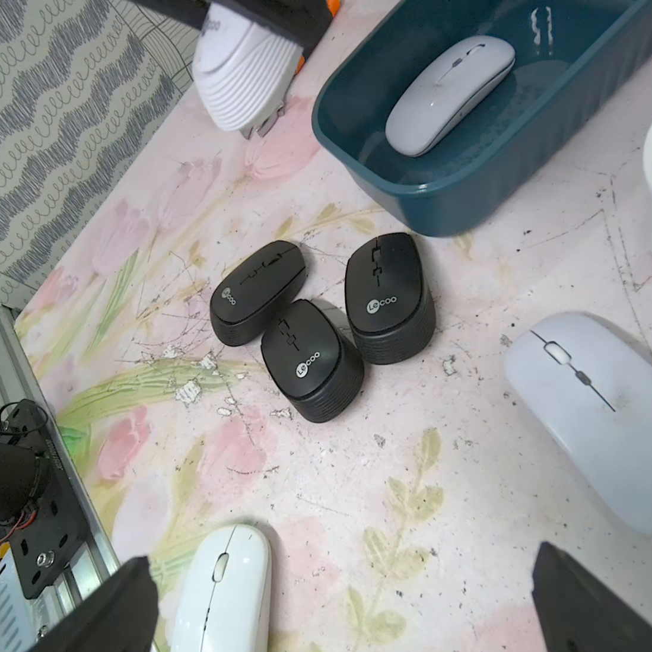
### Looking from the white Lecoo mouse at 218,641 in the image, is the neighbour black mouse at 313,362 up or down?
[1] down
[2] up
2

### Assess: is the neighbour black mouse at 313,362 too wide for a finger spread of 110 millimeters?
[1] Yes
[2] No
2

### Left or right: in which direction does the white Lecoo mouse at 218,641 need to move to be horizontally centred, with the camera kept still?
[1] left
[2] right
2

